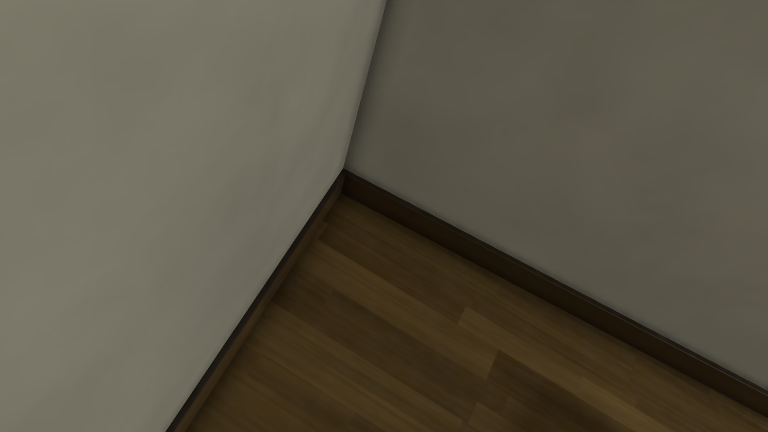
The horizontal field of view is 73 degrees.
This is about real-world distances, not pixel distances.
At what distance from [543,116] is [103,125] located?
60.5 centimetres

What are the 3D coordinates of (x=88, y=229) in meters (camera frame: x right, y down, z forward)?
(-0.178, 0.008, 0.311)

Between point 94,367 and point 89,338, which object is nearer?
point 89,338

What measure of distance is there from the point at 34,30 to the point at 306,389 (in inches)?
30.02

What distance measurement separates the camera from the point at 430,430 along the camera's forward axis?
0.885 meters

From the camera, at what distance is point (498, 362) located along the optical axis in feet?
3.199

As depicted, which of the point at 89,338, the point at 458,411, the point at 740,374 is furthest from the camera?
the point at 740,374

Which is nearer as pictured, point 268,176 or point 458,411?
point 268,176

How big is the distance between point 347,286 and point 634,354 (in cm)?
59.9

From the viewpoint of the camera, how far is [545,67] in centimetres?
68.0

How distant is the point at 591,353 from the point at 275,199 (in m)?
0.720

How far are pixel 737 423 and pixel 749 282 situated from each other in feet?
1.290

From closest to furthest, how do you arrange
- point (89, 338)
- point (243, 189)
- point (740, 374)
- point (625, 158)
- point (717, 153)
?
point (89, 338) < point (243, 189) < point (717, 153) < point (625, 158) < point (740, 374)

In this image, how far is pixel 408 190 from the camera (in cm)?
100.2

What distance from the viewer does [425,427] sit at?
2.907 ft

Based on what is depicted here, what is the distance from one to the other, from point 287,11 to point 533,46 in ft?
1.203

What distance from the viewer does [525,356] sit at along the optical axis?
3.258 ft

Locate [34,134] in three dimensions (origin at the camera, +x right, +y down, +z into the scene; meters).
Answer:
(-0.158, -0.037, 0.234)

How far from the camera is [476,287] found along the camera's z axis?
1.046m

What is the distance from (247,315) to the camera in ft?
2.775

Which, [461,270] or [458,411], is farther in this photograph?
[461,270]

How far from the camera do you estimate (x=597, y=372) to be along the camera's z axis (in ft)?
3.312

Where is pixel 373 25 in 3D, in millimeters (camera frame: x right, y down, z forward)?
(-14, -260, 706)
